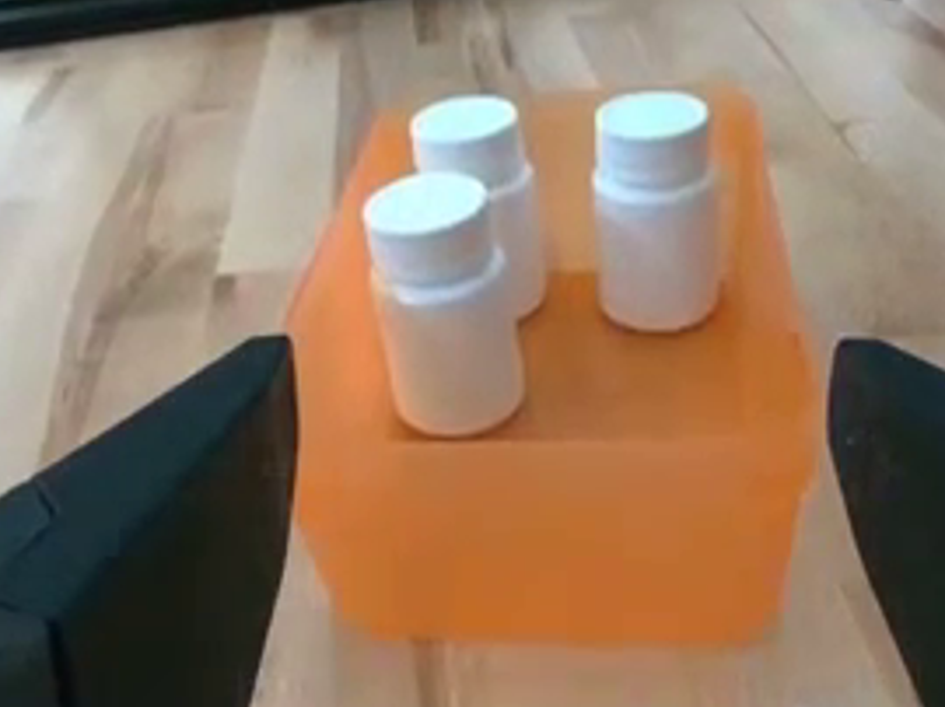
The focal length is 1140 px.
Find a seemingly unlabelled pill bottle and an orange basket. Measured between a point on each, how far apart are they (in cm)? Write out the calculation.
Seemingly unlabelled pill bottle: at (652, 176), depth ~ 35.8 cm
Orange basket: at (589, 526), depth ~ 25.1 cm
Gap across the image ~ 8.5 cm
Depth gap = 35.8 - 25.1 = 10.7 cm
Distance = sqrt(gap across the image**2 + depth gap**2) = sqrt(8.5**2 + 10.7**2) = 13.7 cm
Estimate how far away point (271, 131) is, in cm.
54.9
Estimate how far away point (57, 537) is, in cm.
6.7
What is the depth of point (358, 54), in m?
0.623
